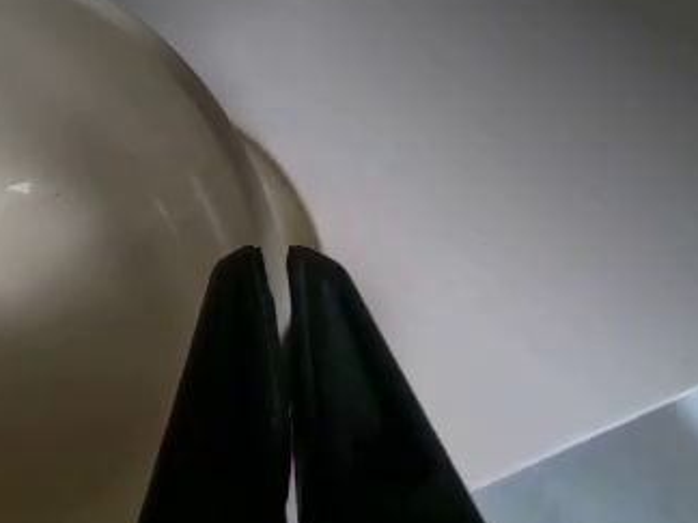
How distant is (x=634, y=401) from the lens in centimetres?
20.3

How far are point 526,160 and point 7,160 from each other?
153 mm

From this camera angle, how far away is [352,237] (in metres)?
0.24

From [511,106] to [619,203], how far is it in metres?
0.04

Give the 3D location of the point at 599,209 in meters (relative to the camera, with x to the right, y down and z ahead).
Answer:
(0.072, -0.015, 0.221)

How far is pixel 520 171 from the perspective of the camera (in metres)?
0.23

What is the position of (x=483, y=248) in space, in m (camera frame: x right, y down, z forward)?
(0.040, -0.004, 0.226)

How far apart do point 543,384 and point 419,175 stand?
0.246 feet

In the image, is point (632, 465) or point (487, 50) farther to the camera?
point (632, 465)

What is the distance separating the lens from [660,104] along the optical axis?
0.23 meters

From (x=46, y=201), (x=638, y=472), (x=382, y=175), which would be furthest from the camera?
(x=638, y=472)

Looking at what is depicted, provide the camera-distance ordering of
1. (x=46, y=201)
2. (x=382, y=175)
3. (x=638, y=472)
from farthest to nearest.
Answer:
1. (x=638, y=472)
2. (x=382, y=175)
3. (x=46, y=201)

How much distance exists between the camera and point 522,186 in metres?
0.23

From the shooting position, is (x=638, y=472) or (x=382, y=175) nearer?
(x=382, y=175)

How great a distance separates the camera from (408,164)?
0.24 metres

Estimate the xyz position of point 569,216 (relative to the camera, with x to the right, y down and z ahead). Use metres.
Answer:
(0.064, -0.013, 0.223)

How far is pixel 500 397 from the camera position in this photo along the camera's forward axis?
0.21m

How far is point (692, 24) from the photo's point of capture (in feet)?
0.75

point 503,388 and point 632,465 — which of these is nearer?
point 503,388

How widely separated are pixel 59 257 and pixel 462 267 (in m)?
0.12

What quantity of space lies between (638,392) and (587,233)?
0.05m

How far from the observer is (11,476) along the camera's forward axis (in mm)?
171

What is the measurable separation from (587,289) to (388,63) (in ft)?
0.32
